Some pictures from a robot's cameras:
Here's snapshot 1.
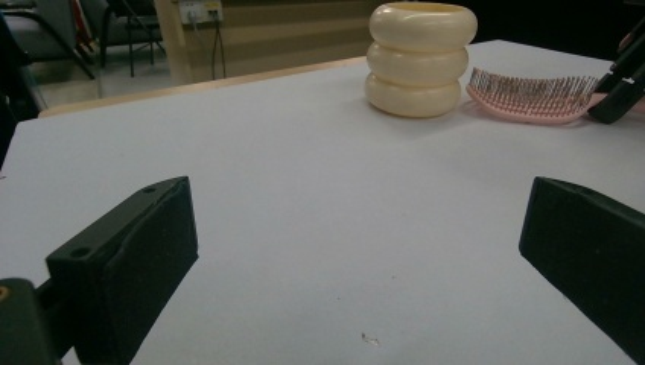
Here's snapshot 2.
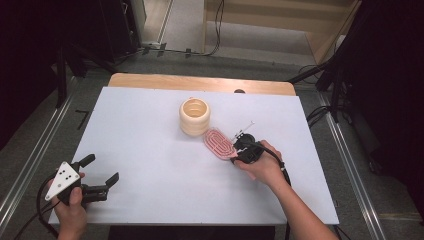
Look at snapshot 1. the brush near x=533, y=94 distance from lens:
34.5 cm.
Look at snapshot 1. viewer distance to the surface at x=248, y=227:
20.1 cm.
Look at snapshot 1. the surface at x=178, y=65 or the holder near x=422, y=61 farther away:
The surface at x=178, y=65.
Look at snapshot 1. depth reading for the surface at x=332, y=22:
171.6 cm.
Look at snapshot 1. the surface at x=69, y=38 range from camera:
277.3 cm.
